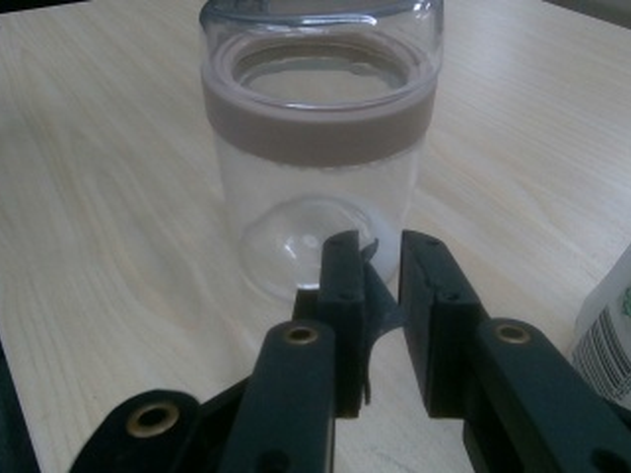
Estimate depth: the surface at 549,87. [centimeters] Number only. 33.9
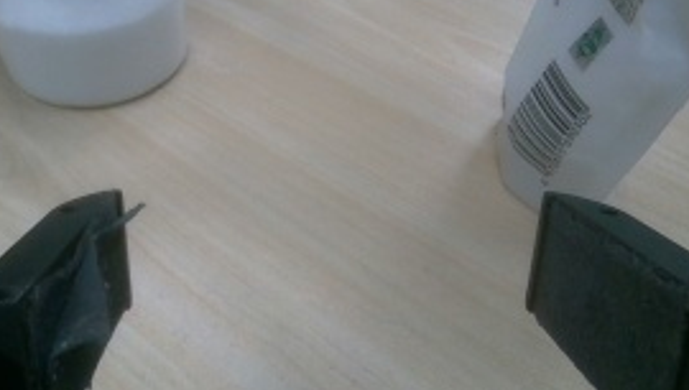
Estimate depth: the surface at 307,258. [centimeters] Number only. 17.8
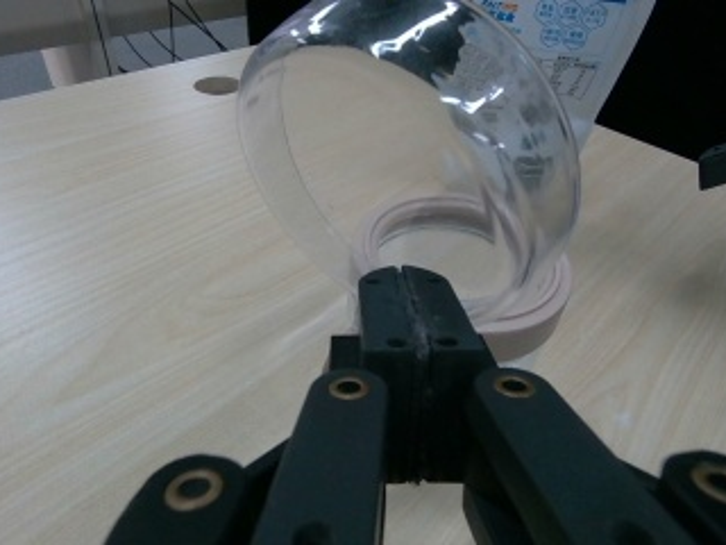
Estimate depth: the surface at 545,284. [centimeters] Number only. 16.5
